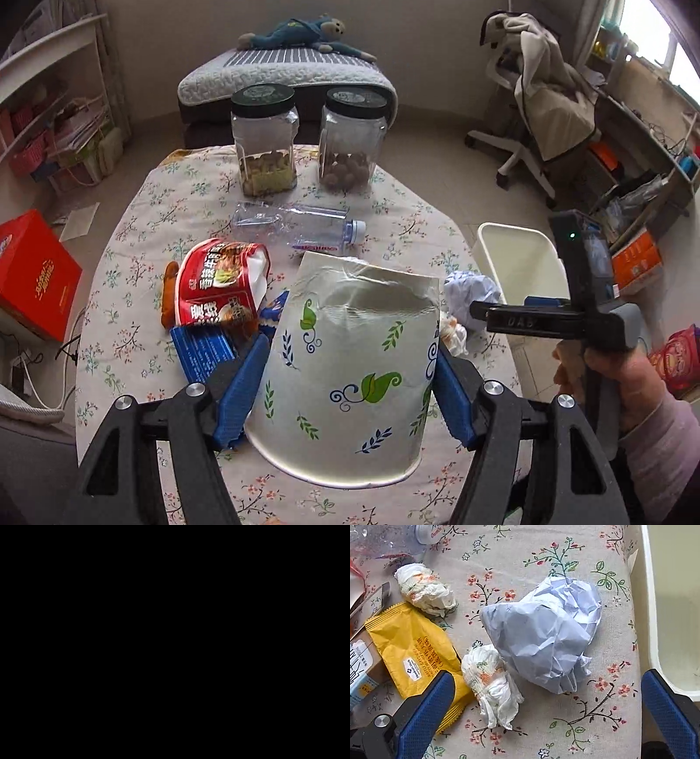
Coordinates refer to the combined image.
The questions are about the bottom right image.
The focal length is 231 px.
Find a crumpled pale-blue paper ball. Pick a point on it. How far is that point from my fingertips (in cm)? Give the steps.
Where the fingertips would meet: at (551, 673), depth ≈ 12.9 cm
Crumpled pale-blue paper ball: at (546, 627), depth ≈ 12.5 cm
Ahead = object depth − fingertip depth = 12.5 − 12.9 = -0.4 cm
Right of the fingertips ≈ -0.3 cm
Down from the fingertips ≈ -2.7 cm
Distance = √(ahead² + right² + down²) = √((-0.4)² + (-0.3)² + (-2.7)²) = 2.7 cm
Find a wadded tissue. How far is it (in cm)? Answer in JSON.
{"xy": [494, 686], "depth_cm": 14.9}
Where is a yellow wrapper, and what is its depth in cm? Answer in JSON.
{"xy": [415, 642], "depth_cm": 19.3}
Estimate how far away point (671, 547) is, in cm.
28.4
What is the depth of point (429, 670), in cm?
18.4
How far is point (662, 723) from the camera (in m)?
0.082
